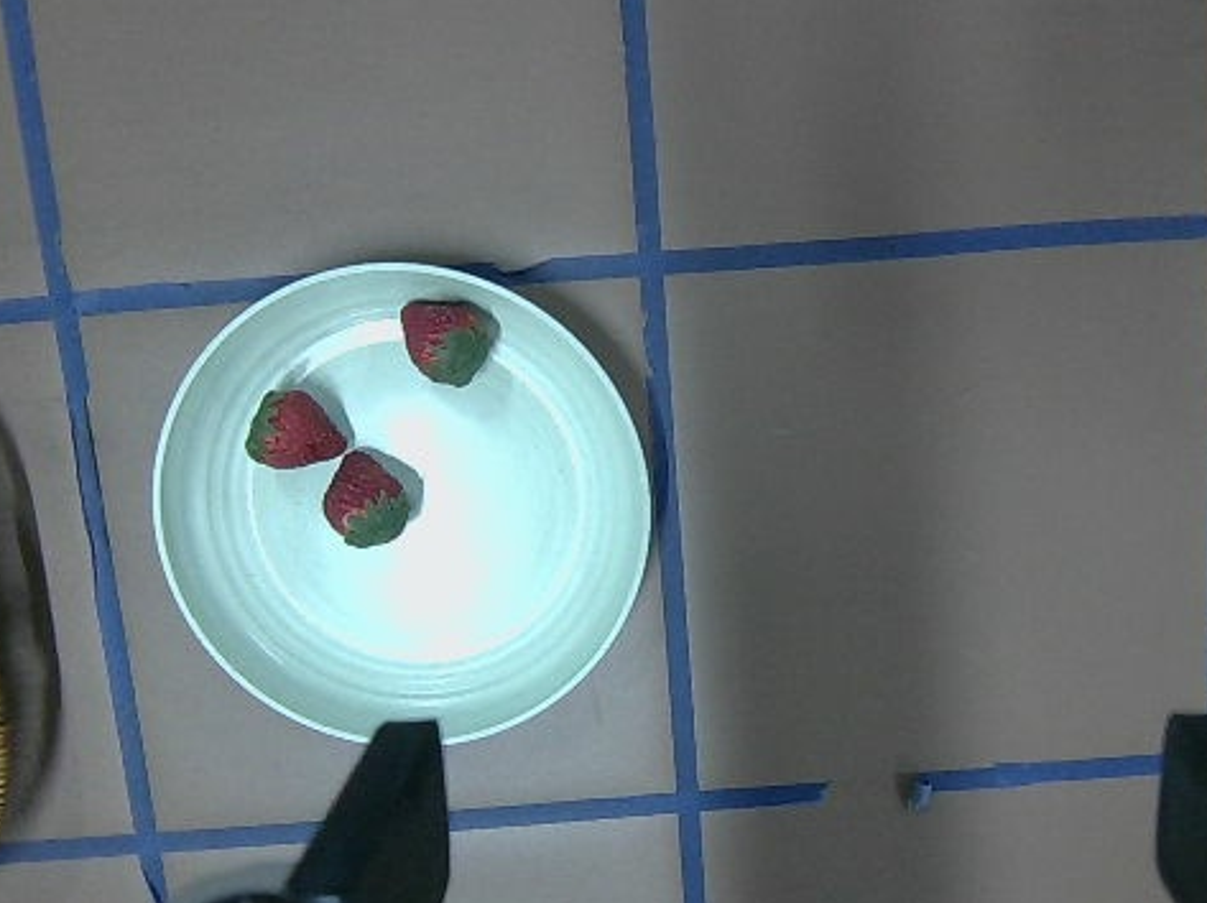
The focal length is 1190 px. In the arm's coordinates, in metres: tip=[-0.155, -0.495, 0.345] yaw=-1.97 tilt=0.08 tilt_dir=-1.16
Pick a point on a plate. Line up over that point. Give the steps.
Plate: at (465, 623)
Where the gripper would land: (716, 437)
Gap right in the image ≈ -0.108 m
Gap up in the image ≈ -0.077 m
Image right, in the arm's axes = (cos(yaw), sin(yaw)) = (cos(-1.97), sin(-1.97)) = (-0.389, -0.921)
Image up, in the arm's axes = (-sin(yaw), cos(yaw)) = (0.921, -0.389)
Move = gap right × image right + gap up × image up = -0.108 × (-0.389, -0.921) + (-0.077) × (0.921, -0.389) = (-0.029, 0.129) m
New position = tip + move = (-0.155, -0.495) + (-0.029, 0.129) = (-0.184, -0.366) m
Length of the move = √((-0.029)² + 0.129²) = 0.132 m
Lined up before moving (within 0.02 m)? 0.132 ≥ 0.02, so no
